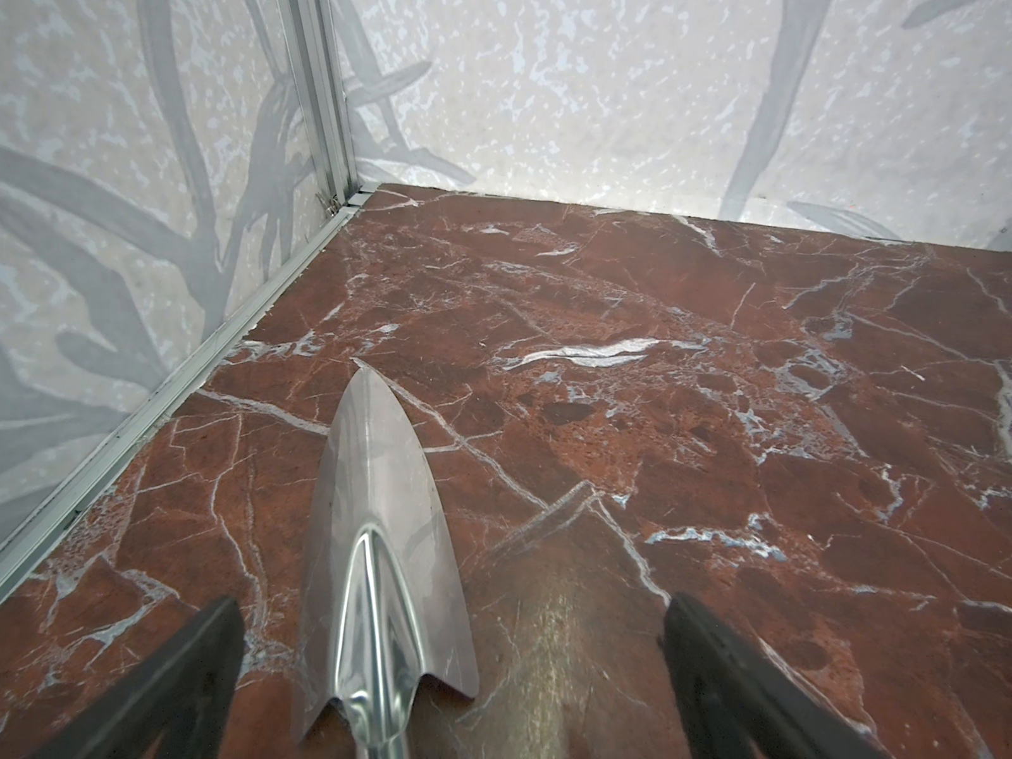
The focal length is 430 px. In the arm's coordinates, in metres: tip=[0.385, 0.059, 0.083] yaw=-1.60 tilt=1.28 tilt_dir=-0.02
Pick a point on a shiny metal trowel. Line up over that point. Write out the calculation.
Shiny metal trowel: pixel (373, 525)
Going straight down, the gripper lands at: (453, 699)
Offset right in the picture ≈ -0.029 m
Offset up in the picture ≈ 0.050 m
Picture right, in the arm's axes = (cos(yaw), sin(yaw)) = (cos(-1.60), sin(-1.60)) = (-0.029, -1.000)
Picture up, in the arm's axes = (-sin(yaw), cos(yaw)) = (1.000, -0.029)
Move = offset right · picture right + offset up · picture up = -0.029 · (-0.029, -1.000) + 0.050 · (1.000, -0.029) = (0.051, 0.028) m
Goal = tip + move = (0.385, 0.059) + (0.051, 0.028) = (0.436, 0.087) m
Length of the move = √(0.051² + 0.028²) = 0.058 m
Lined up to begin with (within 0.02 m)? 0.058 ≥ 0.02, so no
